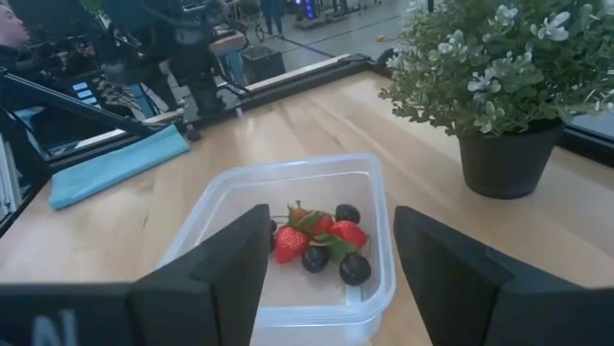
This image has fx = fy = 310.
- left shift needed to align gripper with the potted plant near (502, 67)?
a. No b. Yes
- a.
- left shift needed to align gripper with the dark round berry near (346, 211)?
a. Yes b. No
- b.
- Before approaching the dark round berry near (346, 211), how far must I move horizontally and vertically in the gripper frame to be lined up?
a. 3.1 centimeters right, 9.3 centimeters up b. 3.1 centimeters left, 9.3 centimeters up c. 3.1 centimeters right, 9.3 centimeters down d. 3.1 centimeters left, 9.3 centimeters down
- c.
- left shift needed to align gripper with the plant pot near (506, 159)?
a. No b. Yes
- a.
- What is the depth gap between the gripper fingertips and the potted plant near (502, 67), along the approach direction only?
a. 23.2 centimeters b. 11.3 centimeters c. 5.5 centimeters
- b.
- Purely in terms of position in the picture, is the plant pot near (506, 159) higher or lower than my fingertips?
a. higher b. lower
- a.
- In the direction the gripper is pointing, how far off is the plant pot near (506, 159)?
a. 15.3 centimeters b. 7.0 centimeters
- a.
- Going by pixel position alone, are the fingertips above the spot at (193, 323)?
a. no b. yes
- b.
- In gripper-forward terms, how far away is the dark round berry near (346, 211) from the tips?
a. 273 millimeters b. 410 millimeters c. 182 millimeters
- c.
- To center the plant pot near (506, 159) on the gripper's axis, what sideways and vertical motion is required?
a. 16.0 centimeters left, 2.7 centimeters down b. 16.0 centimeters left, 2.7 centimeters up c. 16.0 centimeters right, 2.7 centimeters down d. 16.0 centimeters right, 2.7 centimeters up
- c.
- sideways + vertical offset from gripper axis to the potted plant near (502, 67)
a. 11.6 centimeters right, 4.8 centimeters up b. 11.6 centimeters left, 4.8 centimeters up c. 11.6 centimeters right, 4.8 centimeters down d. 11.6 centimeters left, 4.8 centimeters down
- a.
